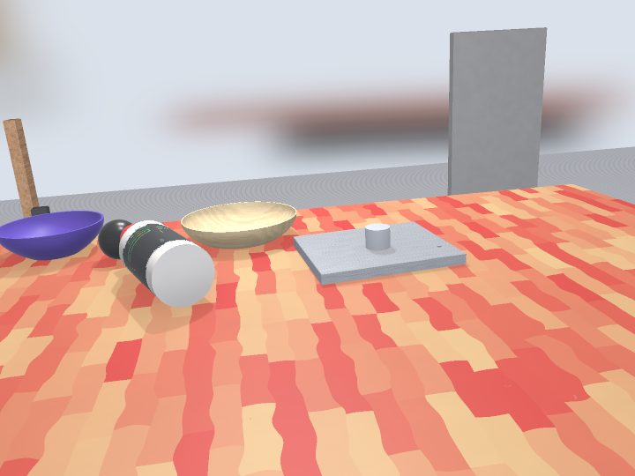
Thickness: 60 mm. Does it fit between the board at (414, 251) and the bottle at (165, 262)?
yes
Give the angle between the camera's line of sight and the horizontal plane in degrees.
17
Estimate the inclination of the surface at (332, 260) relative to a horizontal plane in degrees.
0
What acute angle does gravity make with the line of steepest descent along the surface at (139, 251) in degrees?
35
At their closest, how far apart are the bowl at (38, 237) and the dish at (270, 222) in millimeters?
88
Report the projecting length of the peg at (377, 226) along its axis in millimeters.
21
